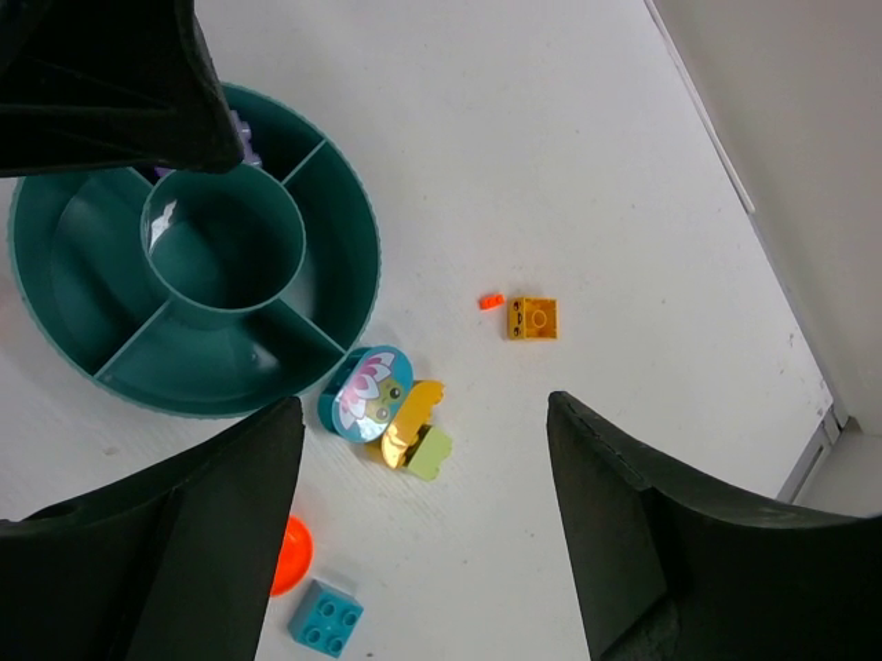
The yellow lego near (531, 317) lies roughly 26.6 centimeters from the fingertips.
